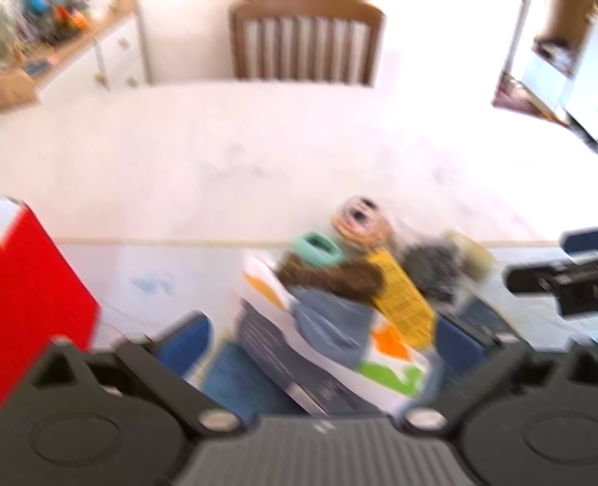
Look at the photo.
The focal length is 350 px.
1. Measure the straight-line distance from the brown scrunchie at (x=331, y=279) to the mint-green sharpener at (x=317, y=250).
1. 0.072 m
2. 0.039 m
1
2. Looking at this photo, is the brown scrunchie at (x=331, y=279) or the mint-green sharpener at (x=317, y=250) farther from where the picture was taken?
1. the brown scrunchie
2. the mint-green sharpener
2
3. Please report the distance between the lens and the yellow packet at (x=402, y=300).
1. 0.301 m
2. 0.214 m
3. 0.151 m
2
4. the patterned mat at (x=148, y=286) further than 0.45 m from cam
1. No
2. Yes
1
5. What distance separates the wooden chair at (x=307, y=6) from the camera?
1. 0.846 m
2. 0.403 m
1
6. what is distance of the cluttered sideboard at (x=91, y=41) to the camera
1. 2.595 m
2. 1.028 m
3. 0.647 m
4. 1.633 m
3
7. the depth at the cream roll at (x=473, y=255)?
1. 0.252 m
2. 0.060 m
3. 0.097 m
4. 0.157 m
1
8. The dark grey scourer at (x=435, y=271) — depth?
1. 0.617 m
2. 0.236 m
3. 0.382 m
2
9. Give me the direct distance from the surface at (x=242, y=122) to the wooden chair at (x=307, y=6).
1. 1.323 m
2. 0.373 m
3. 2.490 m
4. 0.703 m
4
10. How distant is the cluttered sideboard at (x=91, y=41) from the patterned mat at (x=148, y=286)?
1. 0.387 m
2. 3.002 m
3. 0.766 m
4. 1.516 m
3
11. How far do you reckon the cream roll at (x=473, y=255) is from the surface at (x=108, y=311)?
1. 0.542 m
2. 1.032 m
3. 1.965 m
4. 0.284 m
4
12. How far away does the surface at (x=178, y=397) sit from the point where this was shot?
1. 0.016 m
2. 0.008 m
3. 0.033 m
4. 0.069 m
4
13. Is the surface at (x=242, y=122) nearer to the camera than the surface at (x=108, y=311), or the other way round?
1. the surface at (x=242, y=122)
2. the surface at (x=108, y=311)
2
